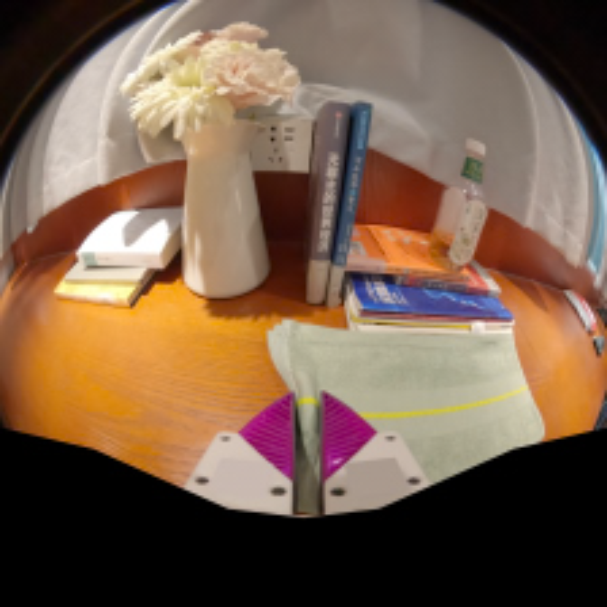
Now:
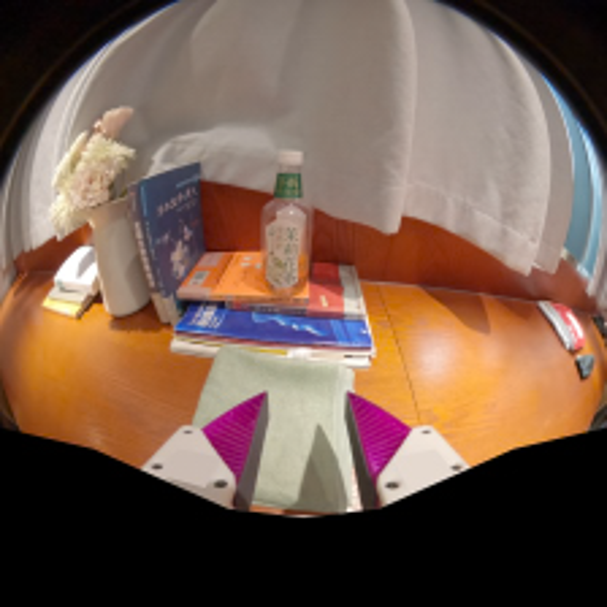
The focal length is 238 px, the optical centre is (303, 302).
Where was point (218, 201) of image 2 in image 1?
hidden
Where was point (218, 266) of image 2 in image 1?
[365, 238]
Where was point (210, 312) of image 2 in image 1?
[381, 288]
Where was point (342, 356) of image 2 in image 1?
[500, 327]
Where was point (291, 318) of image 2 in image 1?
[456, 294]
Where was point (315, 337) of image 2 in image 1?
[481, 311]
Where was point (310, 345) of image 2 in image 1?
[483, 318]
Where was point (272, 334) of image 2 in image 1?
[452, 309]
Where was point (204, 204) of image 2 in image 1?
hidden
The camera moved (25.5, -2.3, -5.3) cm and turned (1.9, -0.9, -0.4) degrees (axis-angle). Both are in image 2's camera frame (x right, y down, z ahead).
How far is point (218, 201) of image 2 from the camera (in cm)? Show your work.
In image 1: hidden, so can't triangulate
Estimated depth ≈ 39.7 cm
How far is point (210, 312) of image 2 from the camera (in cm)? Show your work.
In image 1: (381, 288)
Lens distortion: too large to triangulate
Estimated depth ≈ 35.1 cm
